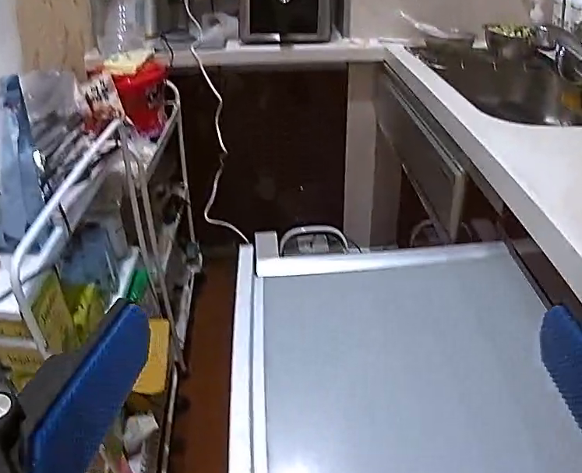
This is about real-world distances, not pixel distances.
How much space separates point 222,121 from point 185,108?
123 millimetres

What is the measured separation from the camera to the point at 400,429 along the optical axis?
0.420 metres

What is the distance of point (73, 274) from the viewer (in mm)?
785

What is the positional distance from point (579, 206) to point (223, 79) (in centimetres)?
111.5

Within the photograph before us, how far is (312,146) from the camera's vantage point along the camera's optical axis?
1527mm

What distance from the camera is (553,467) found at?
356 millimetres

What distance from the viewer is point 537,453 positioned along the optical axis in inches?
14.67

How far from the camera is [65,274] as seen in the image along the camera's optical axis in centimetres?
77.4

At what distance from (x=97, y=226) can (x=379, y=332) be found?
0.612 metres

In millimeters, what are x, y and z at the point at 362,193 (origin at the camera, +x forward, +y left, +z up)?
(1612, -243, 145)

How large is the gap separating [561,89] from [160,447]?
1394 millimetres

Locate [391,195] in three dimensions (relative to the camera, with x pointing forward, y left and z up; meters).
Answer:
(1.600, -0.340, 0.138)

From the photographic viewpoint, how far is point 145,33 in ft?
4.377

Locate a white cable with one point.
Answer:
(217, 116)

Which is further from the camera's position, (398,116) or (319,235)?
(319,235)

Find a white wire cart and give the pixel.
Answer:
(98, 231)

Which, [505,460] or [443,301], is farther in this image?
[443,301]

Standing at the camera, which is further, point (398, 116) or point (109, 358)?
point (398, 116)

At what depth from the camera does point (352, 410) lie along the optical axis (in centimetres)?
44.4
